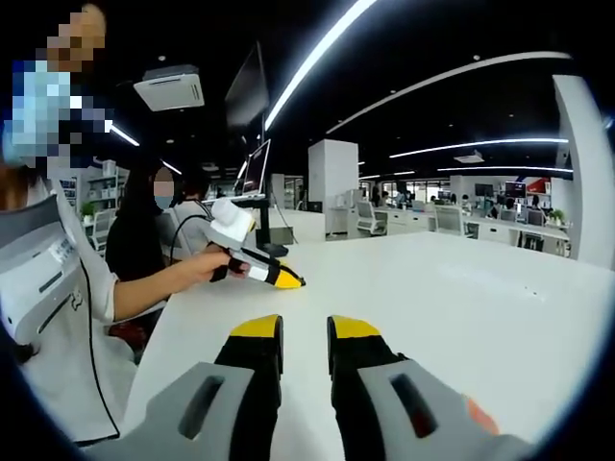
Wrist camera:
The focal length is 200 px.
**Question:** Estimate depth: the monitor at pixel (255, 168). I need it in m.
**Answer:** Looks like 0.953 m.

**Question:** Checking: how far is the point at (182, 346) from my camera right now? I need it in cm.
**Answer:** 17.5 cm or so.

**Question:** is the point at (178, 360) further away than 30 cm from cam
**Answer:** No

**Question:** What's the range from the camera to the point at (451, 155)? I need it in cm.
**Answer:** 418.6 cm.

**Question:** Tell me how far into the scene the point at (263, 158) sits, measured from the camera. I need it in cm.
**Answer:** Roughly 85.2 cm.

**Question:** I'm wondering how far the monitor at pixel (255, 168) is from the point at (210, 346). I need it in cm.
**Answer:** About 89.5 cm apart.

